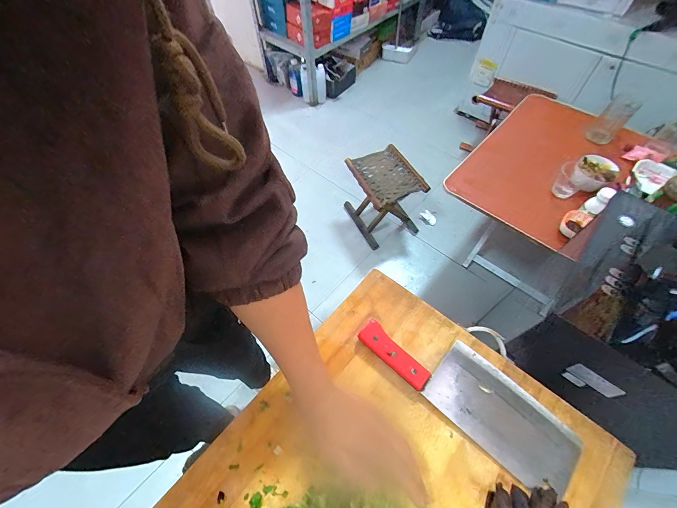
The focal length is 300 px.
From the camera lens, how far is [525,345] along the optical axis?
555mm

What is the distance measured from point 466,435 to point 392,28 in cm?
255.4

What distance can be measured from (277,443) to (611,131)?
1345 mm

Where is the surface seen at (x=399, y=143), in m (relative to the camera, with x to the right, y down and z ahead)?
(0.406, -0.736, 2.034)

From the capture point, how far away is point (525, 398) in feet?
1.181

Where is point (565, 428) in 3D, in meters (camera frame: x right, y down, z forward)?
(0.257, 0.197, 0.345)

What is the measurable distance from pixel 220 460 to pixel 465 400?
0.287 meters

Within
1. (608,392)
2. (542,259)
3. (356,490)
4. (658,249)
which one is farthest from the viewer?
(542,259)

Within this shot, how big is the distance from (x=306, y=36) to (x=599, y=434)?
6.362 feet

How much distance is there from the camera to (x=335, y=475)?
12.95 inches

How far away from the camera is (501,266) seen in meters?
1.269

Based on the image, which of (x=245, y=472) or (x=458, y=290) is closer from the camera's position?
(x=245, y=472)

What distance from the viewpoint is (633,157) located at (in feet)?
3.372

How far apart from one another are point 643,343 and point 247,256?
0.556 metres

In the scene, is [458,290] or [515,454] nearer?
[515,454]

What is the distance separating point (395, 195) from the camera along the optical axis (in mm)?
1132

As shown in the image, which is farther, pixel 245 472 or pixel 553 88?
pixel 553 88

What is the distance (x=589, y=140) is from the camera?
1.056m

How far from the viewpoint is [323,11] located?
1.630 m

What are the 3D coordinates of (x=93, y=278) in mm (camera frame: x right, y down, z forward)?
(-116, 12, 145)

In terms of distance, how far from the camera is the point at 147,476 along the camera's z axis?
823 millimetres

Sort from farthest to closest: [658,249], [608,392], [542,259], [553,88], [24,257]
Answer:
[553,88]
[542,259]
[658,249]
[608,392]
[24,257]

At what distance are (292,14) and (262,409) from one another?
1.926 meters
